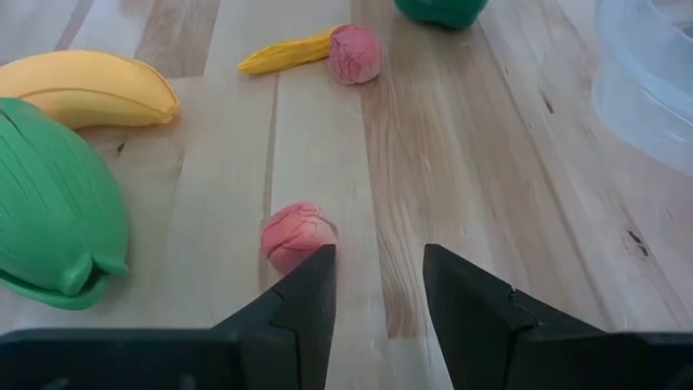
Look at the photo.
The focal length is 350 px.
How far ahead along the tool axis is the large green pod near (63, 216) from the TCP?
It's 0.9 cm.
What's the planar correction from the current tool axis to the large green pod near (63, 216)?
Roughly 10.4 cm to the left and 1.0 cm up.
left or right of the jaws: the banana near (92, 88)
My answer: left.
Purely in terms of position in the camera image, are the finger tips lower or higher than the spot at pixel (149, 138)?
In the camera image, the finger tips appear lower than the spot at pixel (149, 138).
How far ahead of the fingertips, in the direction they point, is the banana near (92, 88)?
Roughly 6.9 cm ahead of the tips.
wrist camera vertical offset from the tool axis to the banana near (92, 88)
Nudge it 4.6 cm up.
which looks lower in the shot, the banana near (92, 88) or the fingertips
In the shot, the fingertips appear lower than the banana near (92, 88).
